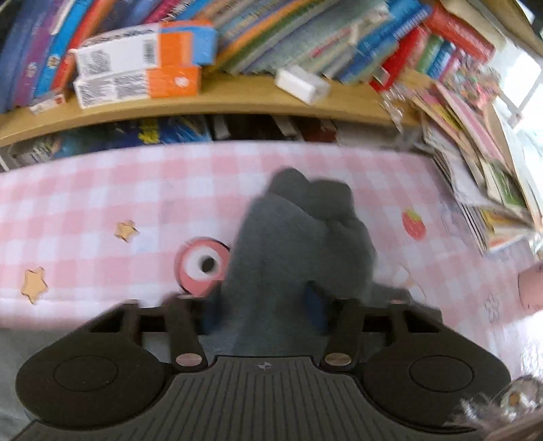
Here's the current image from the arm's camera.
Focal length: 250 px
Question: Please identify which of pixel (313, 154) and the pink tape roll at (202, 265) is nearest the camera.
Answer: The pink tape roll at (202, 265) is closer to the camera.

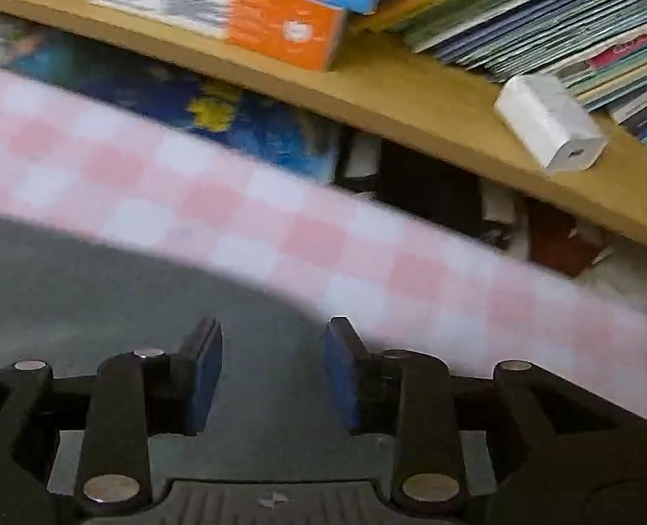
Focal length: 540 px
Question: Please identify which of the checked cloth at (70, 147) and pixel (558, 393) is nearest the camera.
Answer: Pixel (558, 393) is closer to the camera.

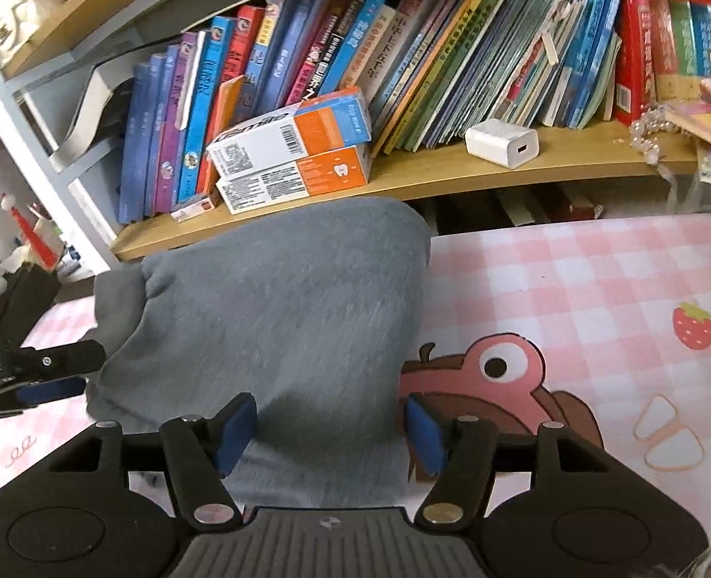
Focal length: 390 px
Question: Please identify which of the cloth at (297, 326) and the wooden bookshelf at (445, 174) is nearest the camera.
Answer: The cloth is closer to the camera.

